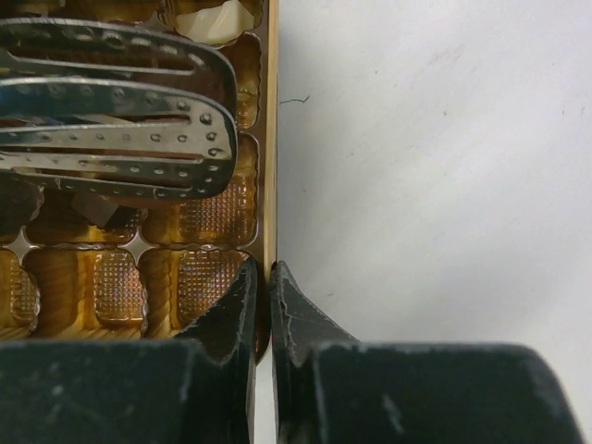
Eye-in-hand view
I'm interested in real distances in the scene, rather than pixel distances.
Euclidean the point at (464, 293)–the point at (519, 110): 10.8 centimetres
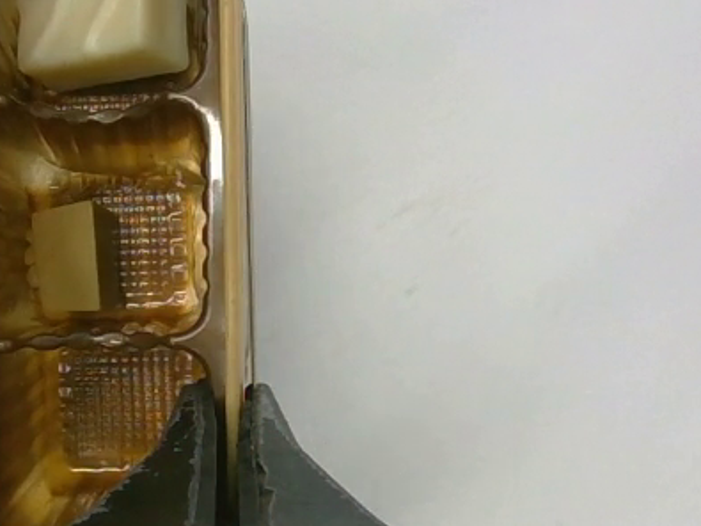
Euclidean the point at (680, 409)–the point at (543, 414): 7.3 centimetres
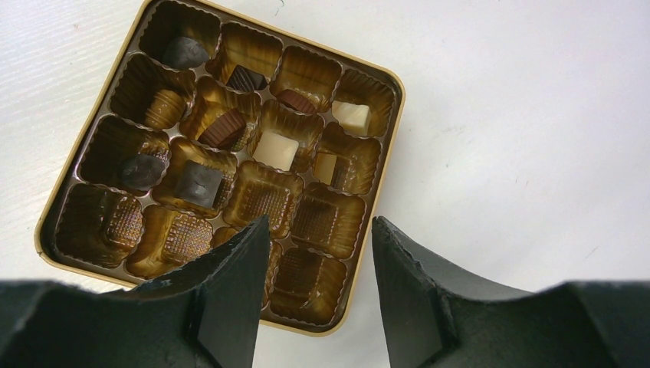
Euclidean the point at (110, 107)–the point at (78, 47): 9.9 centimetres
